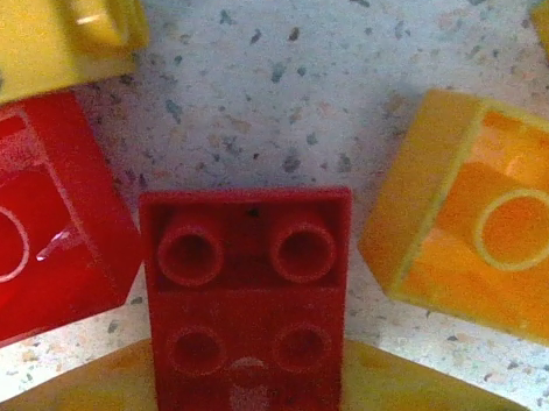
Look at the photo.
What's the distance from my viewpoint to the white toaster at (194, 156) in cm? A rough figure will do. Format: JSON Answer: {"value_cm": null}
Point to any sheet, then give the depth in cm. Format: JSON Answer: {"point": null, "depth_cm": null}
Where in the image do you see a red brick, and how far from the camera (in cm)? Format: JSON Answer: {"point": [244, 342], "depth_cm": 7}
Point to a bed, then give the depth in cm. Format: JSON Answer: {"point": null, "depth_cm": null}
